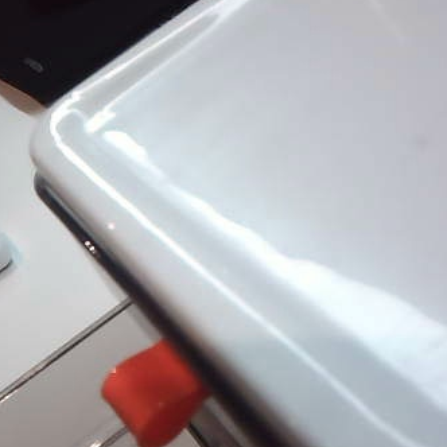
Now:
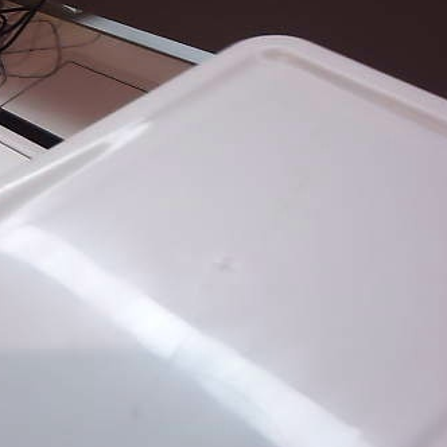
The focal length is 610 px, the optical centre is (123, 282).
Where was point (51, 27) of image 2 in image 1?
out of view
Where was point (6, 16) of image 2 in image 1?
out of view
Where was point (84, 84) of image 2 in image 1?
out of view
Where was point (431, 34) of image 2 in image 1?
out of view
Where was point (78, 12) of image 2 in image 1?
out of view
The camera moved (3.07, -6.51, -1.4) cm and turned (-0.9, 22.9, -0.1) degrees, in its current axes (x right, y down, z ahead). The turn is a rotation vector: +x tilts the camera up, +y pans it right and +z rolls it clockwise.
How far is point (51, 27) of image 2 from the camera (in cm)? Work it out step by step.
In image 1: out of view, so can't triangulate
Estimated depth ≈ 55.7 cm
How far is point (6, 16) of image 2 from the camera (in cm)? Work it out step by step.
In image 1: out of view, so can't triangulate
Estimated depth ≈ 57.5 cm
